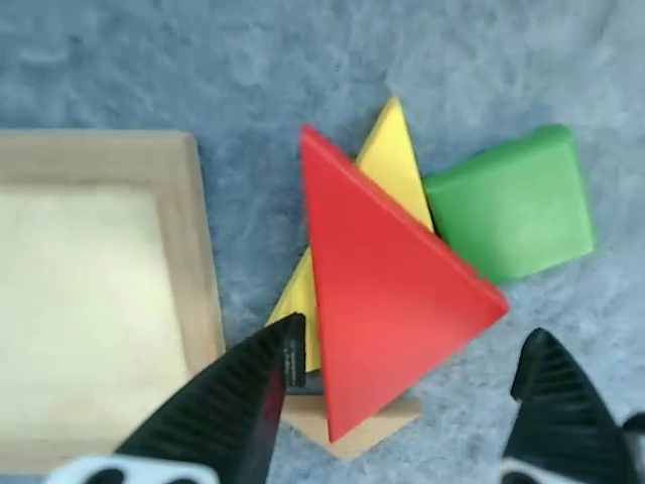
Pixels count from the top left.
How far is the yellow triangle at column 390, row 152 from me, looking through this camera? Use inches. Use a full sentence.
In this image, the depth of the yellow triangle at column 390, row 152 is roughly 4.1 inches.

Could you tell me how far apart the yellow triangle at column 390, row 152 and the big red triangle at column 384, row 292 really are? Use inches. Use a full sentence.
The distance from the yellow triangle at column 390, row 152 to the big red triangle at column 384, row 292 is 1.3 inches.

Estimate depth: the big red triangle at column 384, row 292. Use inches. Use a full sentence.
In camera coordinates, the big red triangle at column 384, row 292 has a depth of 4.2 inches.

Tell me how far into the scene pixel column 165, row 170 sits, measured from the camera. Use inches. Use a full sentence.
Pixel column 165, row 170 is at a depth of 4.2 inches.

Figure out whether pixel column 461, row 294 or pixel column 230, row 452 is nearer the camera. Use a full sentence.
Between pixel column 461, row 294 and pixel column 230, row 452, the nearer to the camera turns out to be pixel column 230, row 452.

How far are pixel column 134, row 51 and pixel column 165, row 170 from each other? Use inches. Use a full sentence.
The segment joining pixel column 134, row 51 and pixel column 165, row 170 has a length of 1.1 inches.

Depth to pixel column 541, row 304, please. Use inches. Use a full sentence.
The distance from the camera to pixel column 541, row 304 comes out to 5.2 inches.

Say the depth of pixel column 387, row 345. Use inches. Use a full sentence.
The depth of pixel column 387, row 345 is 4.5 inches.

